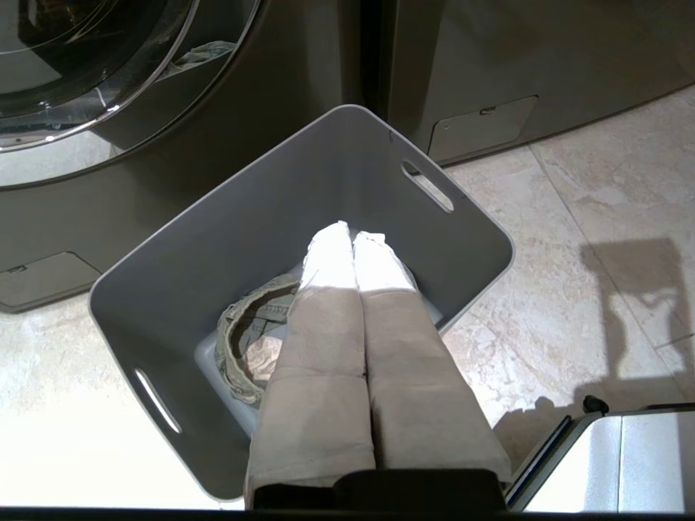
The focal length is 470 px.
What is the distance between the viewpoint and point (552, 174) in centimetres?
83.7

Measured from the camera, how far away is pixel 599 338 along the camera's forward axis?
732 millimetres

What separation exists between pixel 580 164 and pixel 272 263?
0.559 m

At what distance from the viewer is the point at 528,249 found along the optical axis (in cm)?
78.6

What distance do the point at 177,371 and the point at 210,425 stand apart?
7.9cm

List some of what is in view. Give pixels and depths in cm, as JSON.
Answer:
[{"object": "grey laundry basket", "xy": [250, 210], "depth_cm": 55.6}, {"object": "clothes", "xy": [238, 341], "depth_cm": 66.6}]

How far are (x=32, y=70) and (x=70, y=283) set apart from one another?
37.6cm

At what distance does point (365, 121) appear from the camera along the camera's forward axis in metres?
0.536

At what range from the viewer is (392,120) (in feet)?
2.292

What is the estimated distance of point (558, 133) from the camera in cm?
86.4

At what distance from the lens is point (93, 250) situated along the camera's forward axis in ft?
2.101

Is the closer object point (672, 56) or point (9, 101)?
point (9, 101)

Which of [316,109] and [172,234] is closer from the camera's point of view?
[172,234]

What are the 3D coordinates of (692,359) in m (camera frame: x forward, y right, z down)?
(0.720, 0.498, 0.145)

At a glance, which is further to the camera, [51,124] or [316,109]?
[316,109]

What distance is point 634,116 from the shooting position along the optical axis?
0.876m

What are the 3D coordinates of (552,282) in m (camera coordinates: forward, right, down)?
(0.765, 0.318, 0.035)

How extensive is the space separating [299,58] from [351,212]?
24.7 centimetres
